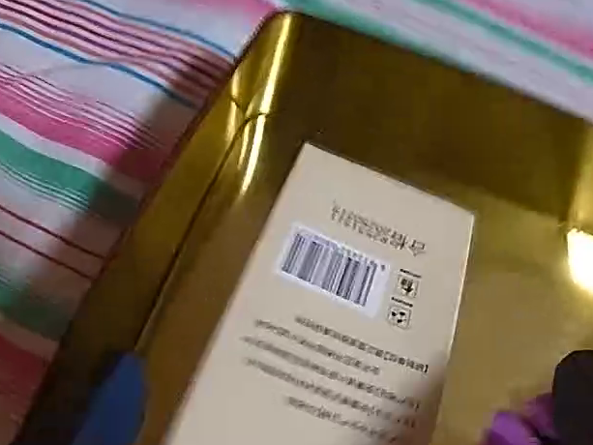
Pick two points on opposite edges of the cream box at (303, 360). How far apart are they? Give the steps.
Real span ≈ 5.0 cm
Edges: (216, 324), (437, 417)
Span in pixels = √((437 - 216)² + (417 - 324)²) = 240 px
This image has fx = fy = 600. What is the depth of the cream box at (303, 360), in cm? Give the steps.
Distance from the camera = focal length × real span / span in pixels = 600 × 5.0 / 240 = 12.5 cm
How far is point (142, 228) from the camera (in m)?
0.134
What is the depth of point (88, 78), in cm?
21.1
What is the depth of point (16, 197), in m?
0.176
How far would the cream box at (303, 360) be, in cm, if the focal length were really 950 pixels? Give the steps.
Distance from the camera = focal length × real span / span in pixels = 950 × 5.0 / 240 = 19.8 cm
